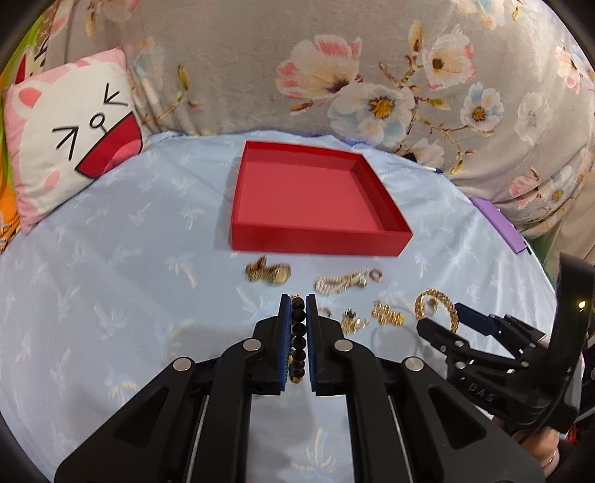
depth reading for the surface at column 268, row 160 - 435 mm.
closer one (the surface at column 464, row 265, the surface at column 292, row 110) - The surface at column 464, row 265.
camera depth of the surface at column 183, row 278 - 230 mm.
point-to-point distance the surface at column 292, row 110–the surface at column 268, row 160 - 166 mm.
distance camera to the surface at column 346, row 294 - 259 mm.
